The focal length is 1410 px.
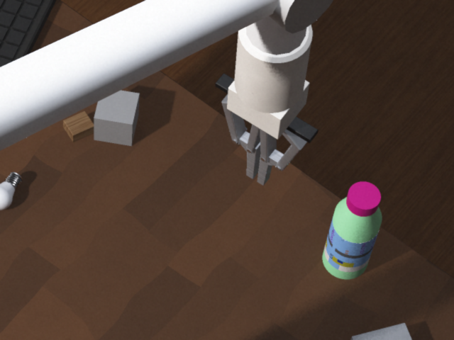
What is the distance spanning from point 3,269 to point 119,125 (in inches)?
7.30

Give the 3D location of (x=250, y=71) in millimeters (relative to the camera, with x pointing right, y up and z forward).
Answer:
(18, 74, 1049)

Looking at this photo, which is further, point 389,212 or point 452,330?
point 389,212

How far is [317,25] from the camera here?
2.557m

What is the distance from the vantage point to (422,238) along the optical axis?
2.330 metres

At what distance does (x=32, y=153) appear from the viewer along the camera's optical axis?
4.660 ft

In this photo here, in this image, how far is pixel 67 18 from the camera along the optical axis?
1516 millimetres

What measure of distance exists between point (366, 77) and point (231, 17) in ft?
5.252

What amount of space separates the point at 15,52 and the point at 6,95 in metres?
0.664

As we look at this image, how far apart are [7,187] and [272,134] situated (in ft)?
1.183

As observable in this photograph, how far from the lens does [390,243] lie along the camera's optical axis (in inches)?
54.95

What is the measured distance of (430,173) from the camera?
7.878 feet

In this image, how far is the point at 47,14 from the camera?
4.951ft

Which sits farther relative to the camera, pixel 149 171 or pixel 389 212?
pixel 389 212

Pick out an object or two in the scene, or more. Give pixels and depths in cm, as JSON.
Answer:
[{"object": "cube", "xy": [116, 118], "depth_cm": 140.4}, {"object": "bottle", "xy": [353, 231], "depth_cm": 129.7}]

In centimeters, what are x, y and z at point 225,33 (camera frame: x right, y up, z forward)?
(-0.1, 9.0, 92.8)

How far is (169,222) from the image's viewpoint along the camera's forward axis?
1389 millimetres
